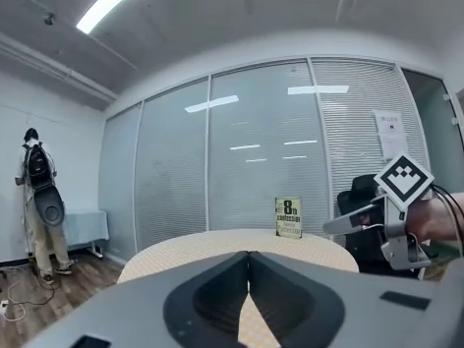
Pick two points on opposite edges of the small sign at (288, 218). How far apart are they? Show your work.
True size: about 15.5 cm
Endpoints: (276, 218), (301, 218)
Size in pixels = 301 - 276 = 25 px
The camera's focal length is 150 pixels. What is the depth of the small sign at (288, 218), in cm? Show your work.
Distance from the camera = focal length * true size / size in pixels = 150 * 15.5 / 25 = 93.0 cm
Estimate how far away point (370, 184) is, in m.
0.898
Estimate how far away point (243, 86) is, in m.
1.396
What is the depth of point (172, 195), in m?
1.483
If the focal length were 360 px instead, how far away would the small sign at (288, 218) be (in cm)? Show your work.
Distance from the camera = focal length * true size / size in pixels = 360 * 15.5 / 25 = 223.2 cm
